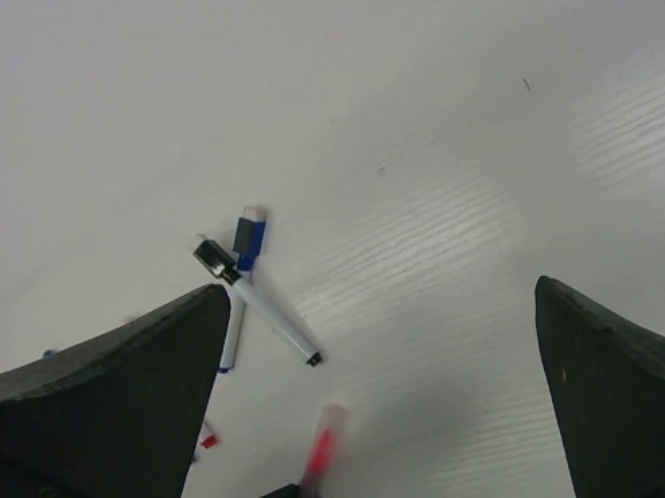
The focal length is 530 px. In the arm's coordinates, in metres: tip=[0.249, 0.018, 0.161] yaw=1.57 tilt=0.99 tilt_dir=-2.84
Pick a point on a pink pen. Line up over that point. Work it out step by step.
Pink pen: at (319, 443)
Spot straight below the gripper: (504, 273)
Error right in the image ≈ -0.118 m
Error up in the image ≈ -0.104 m
Image right, in the arm's axes = (cos(yaw), sin(yaw)) = (cos(1.57), sin(1.57)) = (0.001, 1.000)
Image up, in the arm's axes = (-sin(yaw), cos(yaw)) = (-1.000, 0.001)
Move = error right × image right + error up × image up = -0.118 × (0.001, 1.000) + (-0.104) × (-1.000, 0.001) = (0.104, -0.118) m
New position = tip + move = (0.249, 0.018) + (0.104, -0.118) = (0.353, -0.100) m
Length of the move = √(0.104² + (-0.118)²) = 0.157 m
Lined up before moving (within 0.02 m)? 0.157 ≥ 0.02, so no
